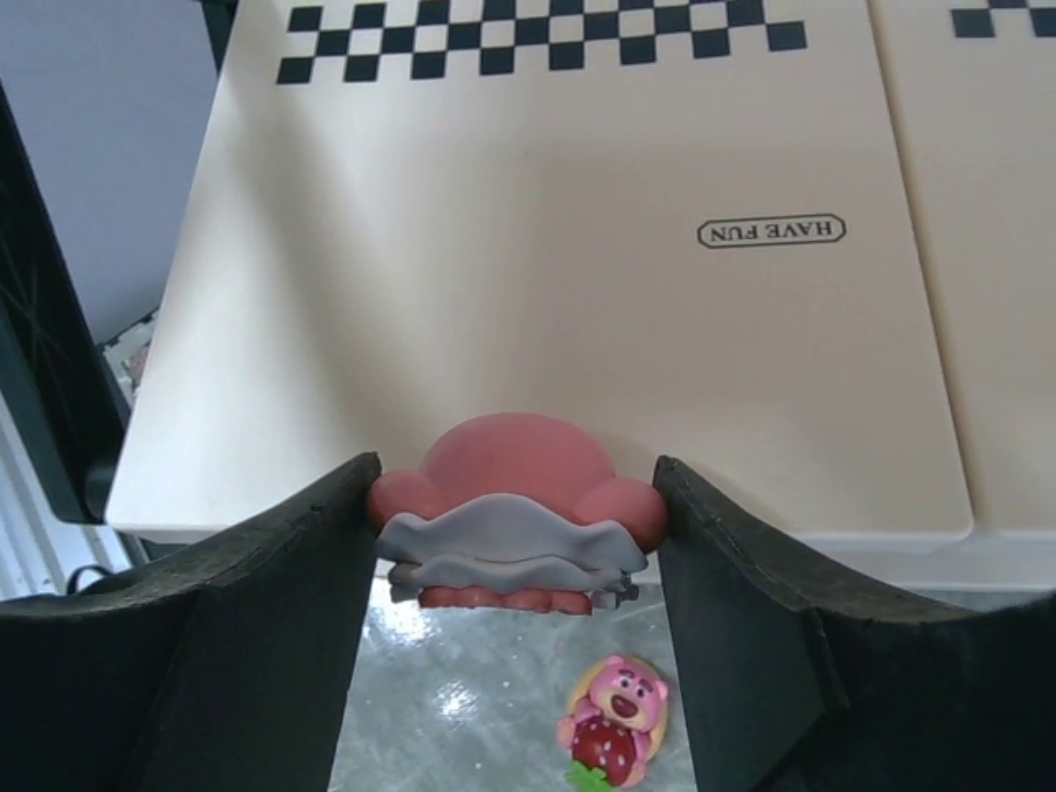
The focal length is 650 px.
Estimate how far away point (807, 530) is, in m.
0.156
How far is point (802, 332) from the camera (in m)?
0.174
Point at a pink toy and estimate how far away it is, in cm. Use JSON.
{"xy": [515, 495], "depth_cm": 11.5}
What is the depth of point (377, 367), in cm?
18.4
